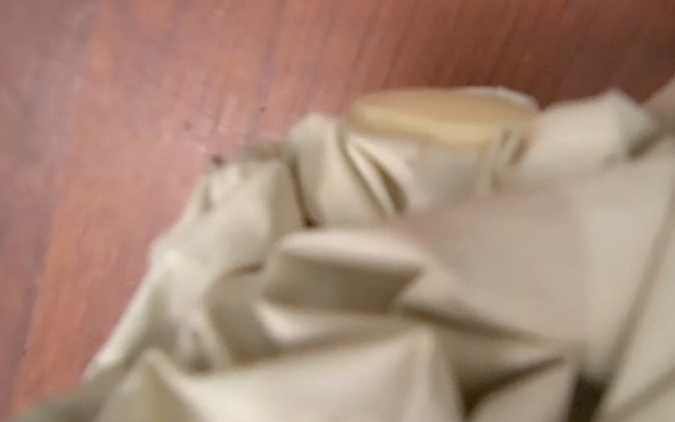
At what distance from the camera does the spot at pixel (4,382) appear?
Depth: 12.3 cm.
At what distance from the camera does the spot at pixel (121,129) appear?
Depth: 10.1 cm.
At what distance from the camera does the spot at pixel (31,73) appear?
Depth: 10.2 cm.
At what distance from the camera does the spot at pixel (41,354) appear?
Depth: 11.9 cm.
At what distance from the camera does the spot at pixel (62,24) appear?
Depth: 9.8 cm.
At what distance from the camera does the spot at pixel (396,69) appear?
Depth: 8.8 cm.
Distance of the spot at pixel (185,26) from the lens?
I'd estimate 9.4 cm.
